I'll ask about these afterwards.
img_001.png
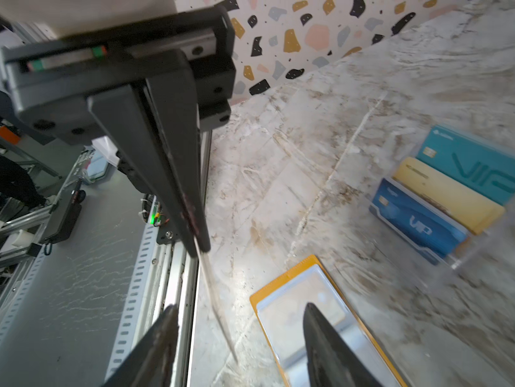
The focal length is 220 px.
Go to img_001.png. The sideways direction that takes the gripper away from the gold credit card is left.
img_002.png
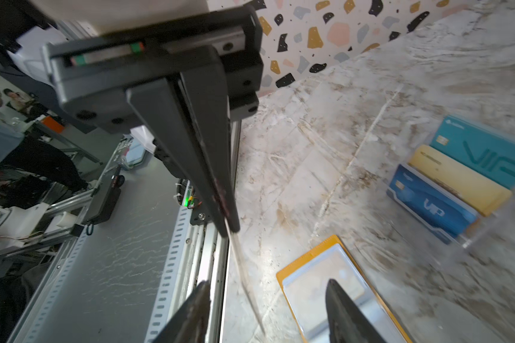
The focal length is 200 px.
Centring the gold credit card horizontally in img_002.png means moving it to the left.
